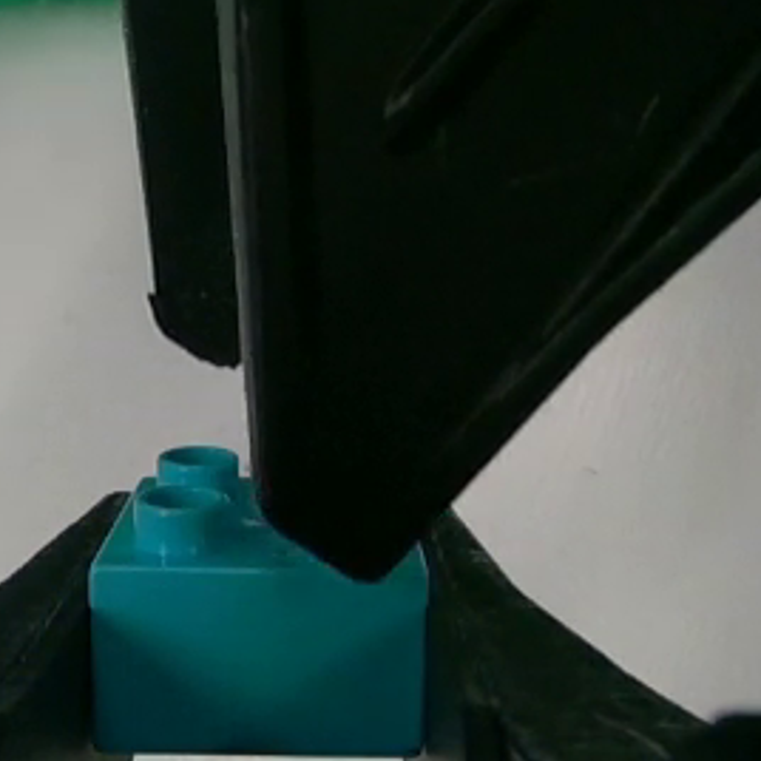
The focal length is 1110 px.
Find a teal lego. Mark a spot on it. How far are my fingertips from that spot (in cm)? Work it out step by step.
Where the fingertips would meet: at (266, 524), depth ≈ 14.9 cm
Teal lego: at (234, 648), depth ≈ 10.1 cm
Ahead = object depth - fingertip depth = 10.1 - 14.9 = -4.8 cm
Right of the fingertips ≈ -0.1 cm
Down from the fingertips ≈ 0.6 cm
Distance = sqrt(ahead^2 + right^2 + down^2) = sqrt((-4.8)^2 + (-0.1)^2 + 0.6^2) = 4.8 cm
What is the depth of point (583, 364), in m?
0.391
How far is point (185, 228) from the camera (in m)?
0.153
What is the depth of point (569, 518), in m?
0.372
